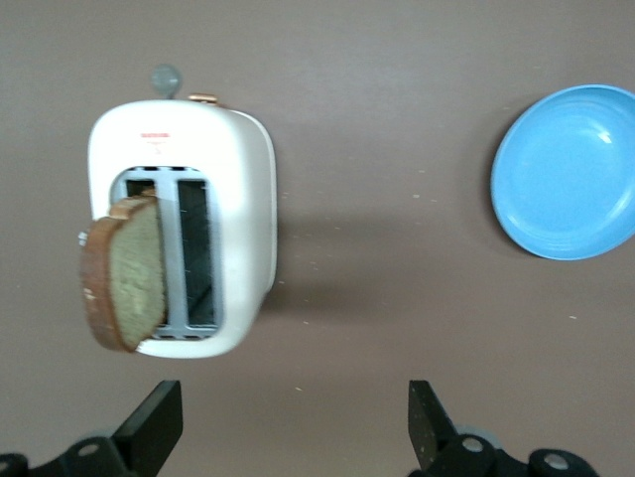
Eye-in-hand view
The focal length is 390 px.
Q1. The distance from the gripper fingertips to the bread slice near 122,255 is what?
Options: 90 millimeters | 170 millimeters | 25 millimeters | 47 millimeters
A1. 170 millimeters

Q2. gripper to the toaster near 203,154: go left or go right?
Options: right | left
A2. left

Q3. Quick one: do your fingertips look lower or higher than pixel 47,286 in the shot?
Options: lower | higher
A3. lower

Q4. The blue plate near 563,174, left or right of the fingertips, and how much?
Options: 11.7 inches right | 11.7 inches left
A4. 11.7 inches right

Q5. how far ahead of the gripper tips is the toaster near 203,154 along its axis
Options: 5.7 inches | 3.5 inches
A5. 5.7 inches

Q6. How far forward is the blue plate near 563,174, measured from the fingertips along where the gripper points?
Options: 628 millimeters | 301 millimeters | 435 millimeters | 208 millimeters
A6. 301 millimeters

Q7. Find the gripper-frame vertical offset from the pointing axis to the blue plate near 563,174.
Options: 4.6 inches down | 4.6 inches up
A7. 4.6 inches up

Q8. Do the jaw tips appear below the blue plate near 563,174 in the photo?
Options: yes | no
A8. yes

